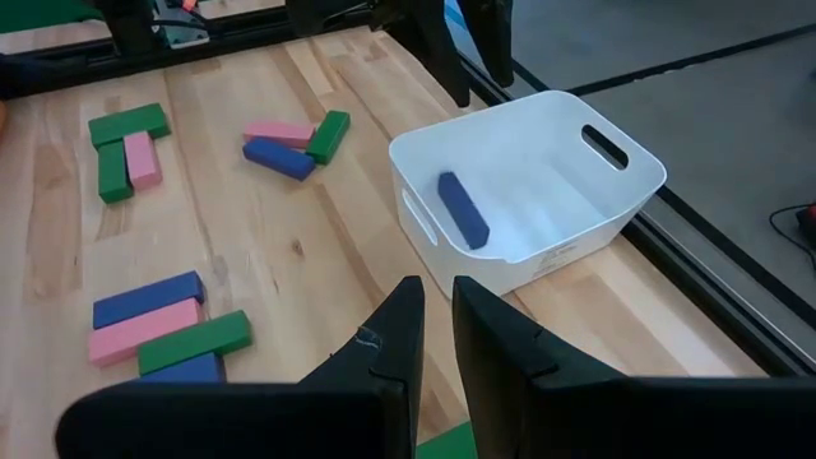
Q1. Should the operator aim the camera further right or left to push the green block at (219, 335) out of the frame sooner?
A1. Right.

Q2. Slicing the image top to bottom at a point between the pink bar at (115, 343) and the dark blue block at (474, 230), would the pink bar be in the right or left half?
A2. Left.

Q3. Suppose the wrist-camera picture is spun 180 degrees. Of the pink bar or the dark blue block at (474, 230), which ends up closer to the image's top?
A3. The pink bar.

Q4. One person says the green block at (219, 335) is left of the dark blue block at (474, 230) in the camera view; another says right. Which word did the mistaken person use: right or left?
A4. Right.

Q5. For someone looking through this camera's viewfinder, is the pink bar on their left or right?
A5. Left.

